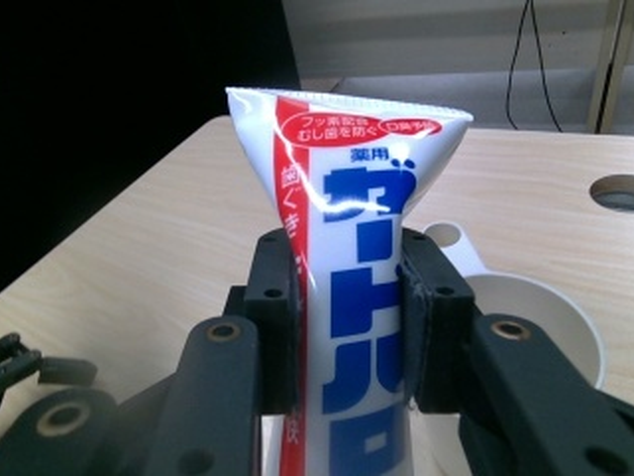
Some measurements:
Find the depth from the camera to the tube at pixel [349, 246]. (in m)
0.088 m.
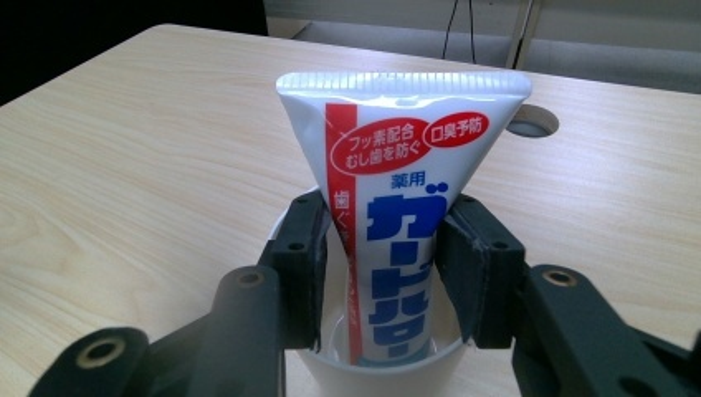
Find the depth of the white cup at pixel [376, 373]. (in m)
0.086 m.
